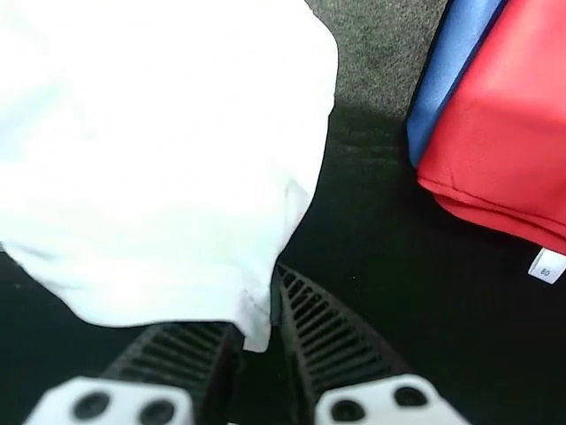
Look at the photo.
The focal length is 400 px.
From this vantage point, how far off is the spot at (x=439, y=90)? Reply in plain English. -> 0.181 m from the camera.
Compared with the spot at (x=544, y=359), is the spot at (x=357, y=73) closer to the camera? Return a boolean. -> True
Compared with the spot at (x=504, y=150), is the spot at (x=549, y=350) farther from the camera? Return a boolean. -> True
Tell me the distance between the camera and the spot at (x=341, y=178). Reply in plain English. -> It's 0.218 m away.
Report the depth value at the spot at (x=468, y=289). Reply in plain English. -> Roughly 0.239 m from the viewpoint.
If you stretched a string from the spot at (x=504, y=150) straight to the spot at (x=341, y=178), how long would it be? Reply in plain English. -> About 0.079 m.
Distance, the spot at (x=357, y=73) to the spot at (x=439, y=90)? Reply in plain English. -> About 0.041 m.
